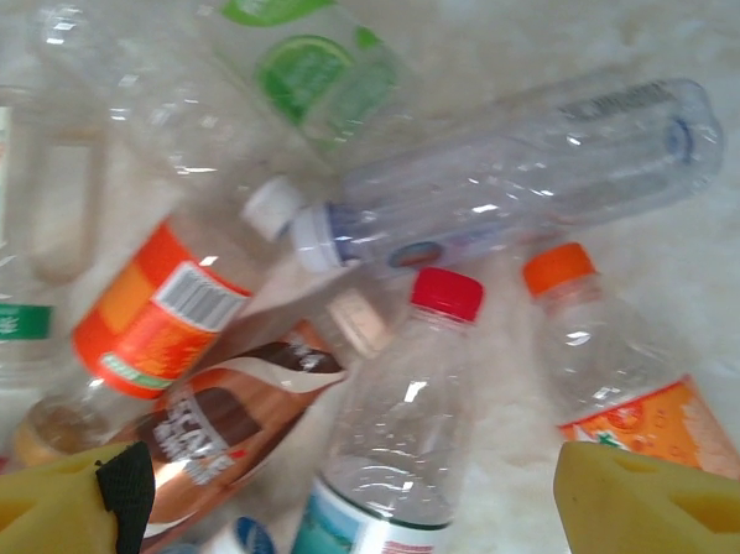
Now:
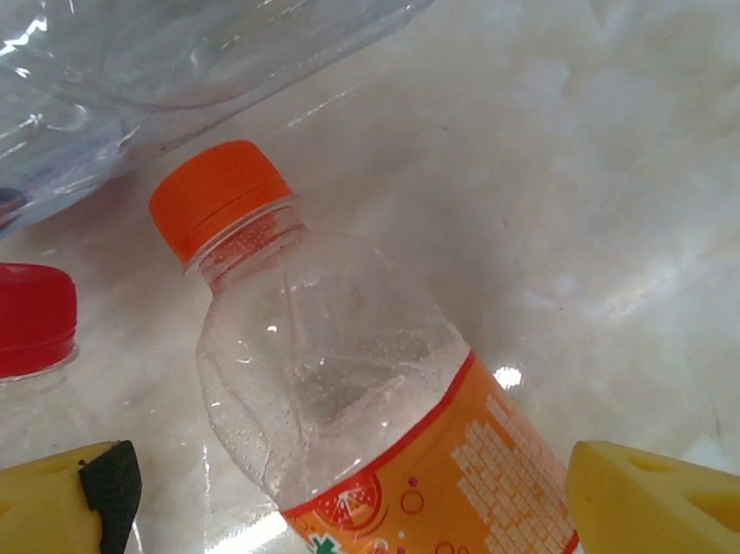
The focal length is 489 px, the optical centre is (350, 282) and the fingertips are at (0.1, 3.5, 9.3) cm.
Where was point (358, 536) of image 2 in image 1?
[627, 432]
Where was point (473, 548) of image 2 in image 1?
[689, 454]
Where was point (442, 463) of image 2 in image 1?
[676, 408]
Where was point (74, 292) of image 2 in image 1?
[482, 291]
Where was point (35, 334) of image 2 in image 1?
[465, 306]
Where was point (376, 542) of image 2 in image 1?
[638, 437]
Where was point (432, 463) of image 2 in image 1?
[671, 406]
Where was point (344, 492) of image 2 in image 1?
[623, 409]
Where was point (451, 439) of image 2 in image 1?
[681, 399]
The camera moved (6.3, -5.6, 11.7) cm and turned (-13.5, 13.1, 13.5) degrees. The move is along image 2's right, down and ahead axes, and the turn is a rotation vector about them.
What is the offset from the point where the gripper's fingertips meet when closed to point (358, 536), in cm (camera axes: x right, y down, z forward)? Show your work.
Match in image 1: (627, 432)
Lens distortion: small
Corrected for the turn = (627, 432) rotated by (13.5, -13.1, -13.5) degrees = (500, 257)
Disparity in y = 257 - 536 = -279 px
Pixels from centre = 257 - 282 = -25 px
Depth = (focal length * move down - pixels from centre * move ahead) / disparity = (489 * (-5.6) - (-25) * 11.7) / (-279) = (-2738.4 - (-292.5)) / (-279) = -2445.9 / (-279) = 8.8 cm
Right of the camera = (x - centre x) * depth / focal length = (358 - 350) * 8.8 / 489 = 0.1 cm
Down from the camera = (y - centre y) * depth / focal length = (536 - 282) * 8.8 / 489 = 4.6 cm
From the fingertips = (right, down, depth) - fingertips = (0.1, 4.6, 8.8) - (0.1, 3.5, 9.3) = (0.0, 1.1, -0.5) cm
Would the fingertips close on that exact spot? yes
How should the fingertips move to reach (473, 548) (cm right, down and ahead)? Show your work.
Match in image 1: (689, 454)
Lens distortion: small
Corrected for the turn = (689, 454) rotated by (13.5, -13.1, -13.5) degrees = (549, 262)
Disparity in y = 262 - 548 = -286 px
Pixels from centre = 262 - 282 = -20 px
Depth = (focal length * move down - pixels from centre * move ahead) / disparity = (489 * (-5.6) - (-20) * 11.7) / (-286) = (-2738.4 - (-234)) / (-286) = -2504.4 / (-286) = 8.8 cm
Right of the camera = (x - centre x) * depth / focal length = (473 - 350) * 8.8 / 489 = 2.2 cm
Down from the camera = (y - centre y) * depth / focal length = (548 - 282) * 8.8 / 489 = 4.8 cm
From the fingertips = (right, down, depth) - fingertips = (2.2, 4.8, 8.8) - (0.1, 3.5, 9.3) = (2.1, 1.3, -0.5) cm
Would the fingertips close on that exact spot? maybe
